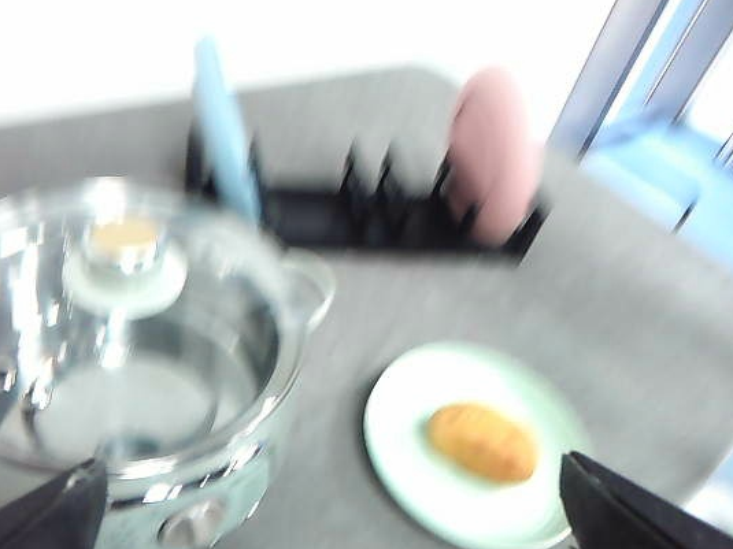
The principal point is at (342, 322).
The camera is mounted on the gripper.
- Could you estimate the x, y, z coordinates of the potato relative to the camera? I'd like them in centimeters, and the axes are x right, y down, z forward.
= 12.1, 10.0, 50.5
